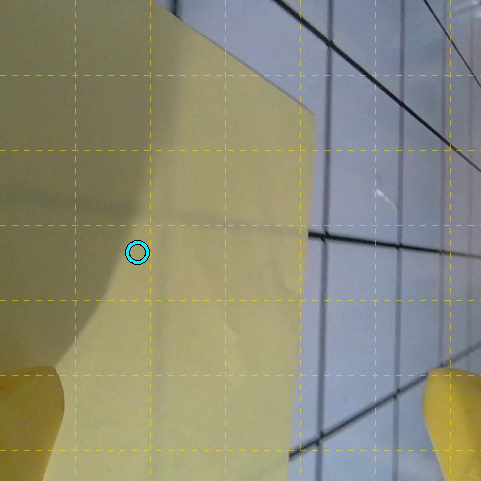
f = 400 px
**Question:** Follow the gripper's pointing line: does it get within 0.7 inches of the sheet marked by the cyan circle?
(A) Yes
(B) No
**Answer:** B

